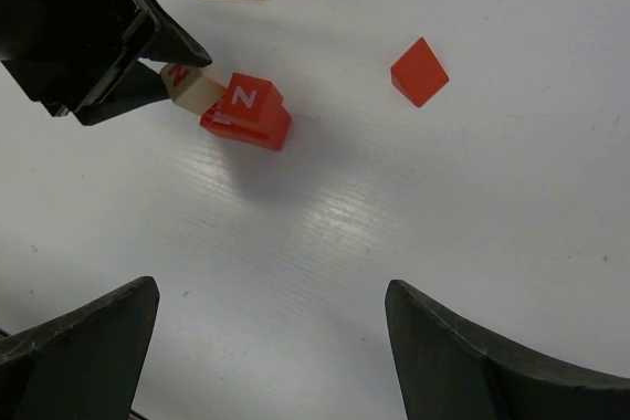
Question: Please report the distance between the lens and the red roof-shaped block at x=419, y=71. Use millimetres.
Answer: Depth: 299 millimetres.

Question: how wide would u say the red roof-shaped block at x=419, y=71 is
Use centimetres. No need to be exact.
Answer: I'd put it at 3 centimetres.

